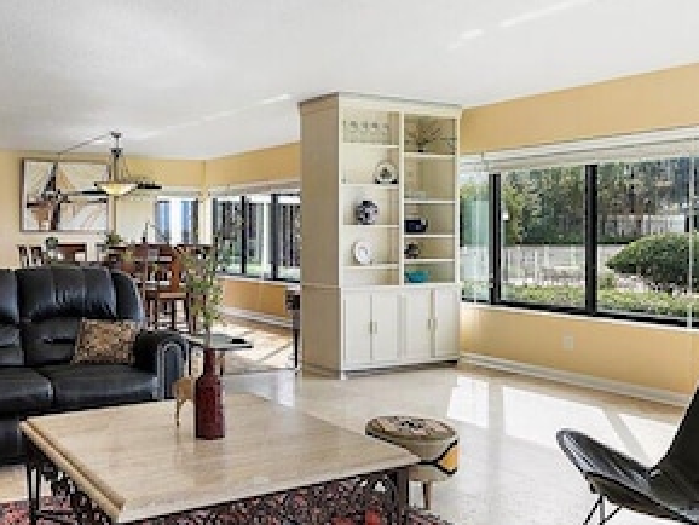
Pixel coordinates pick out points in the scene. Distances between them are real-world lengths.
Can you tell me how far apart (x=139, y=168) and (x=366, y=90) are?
17.9 feet

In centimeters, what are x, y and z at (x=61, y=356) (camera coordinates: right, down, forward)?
(-182, 60, 425)

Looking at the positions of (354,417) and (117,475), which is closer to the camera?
(117,475)

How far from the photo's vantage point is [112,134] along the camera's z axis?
832 centimetres

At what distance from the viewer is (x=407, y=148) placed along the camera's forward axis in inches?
291

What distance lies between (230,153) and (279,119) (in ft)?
10.6

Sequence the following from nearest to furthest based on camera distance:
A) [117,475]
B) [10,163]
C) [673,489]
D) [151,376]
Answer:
[117,475] < [673,489] < [151,376] < [10,163]

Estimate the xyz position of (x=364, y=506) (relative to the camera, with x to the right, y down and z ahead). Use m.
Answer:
(0.03, 0.87, 2.62)

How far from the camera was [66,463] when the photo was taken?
241 centimetres

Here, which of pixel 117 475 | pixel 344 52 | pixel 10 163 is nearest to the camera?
pixel 117 475

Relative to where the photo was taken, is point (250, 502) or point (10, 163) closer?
point (250, 502)

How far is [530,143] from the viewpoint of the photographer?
6.79 metres

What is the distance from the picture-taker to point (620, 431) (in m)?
5.04

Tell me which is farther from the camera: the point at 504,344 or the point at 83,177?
the point at 83,177

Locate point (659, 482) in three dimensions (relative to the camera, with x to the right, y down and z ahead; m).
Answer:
(1.16, 0.86, 3.11)

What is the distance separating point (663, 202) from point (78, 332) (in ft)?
15.1

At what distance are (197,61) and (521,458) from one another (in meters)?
3.35

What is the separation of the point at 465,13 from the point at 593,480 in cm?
263

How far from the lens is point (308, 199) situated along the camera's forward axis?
6.75 metres

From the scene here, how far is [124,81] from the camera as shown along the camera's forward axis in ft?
18.3

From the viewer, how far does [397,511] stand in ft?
8.93

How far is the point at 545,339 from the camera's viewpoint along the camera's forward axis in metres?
6.78

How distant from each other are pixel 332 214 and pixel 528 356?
2180 mm
